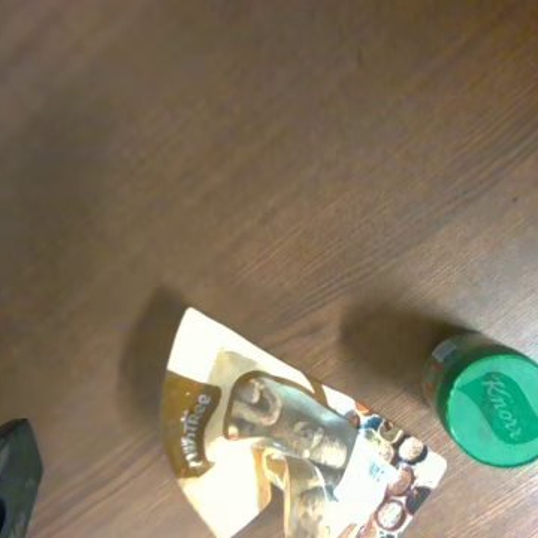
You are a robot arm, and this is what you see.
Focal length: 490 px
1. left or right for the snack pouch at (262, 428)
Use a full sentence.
Relative to the end effector, the snack pouch at (262, 428) falls on the left.
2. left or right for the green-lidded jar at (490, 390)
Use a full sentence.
Relative to the end effector, the green-lidded jar at (490, 390) falls on the right.
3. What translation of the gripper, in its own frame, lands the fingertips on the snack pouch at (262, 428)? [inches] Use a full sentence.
The fingertips will meet the snack pouch at (262, 428) after a gripper-frame move of 1.0 in to the left, 6.5 in down and 7.2 in forward.
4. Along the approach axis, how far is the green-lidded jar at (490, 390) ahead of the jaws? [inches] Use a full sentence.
In the gripper's forward direction, the gap from the tips to the green-lidded jar at (490, 390) measures 5.8 in.
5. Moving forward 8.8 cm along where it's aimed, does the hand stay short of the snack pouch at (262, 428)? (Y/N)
Y
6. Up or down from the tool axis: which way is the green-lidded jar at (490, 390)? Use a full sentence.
To aim directly at the green-lidded jar at (490, 390), the end effector must shift, in its own frame, down.
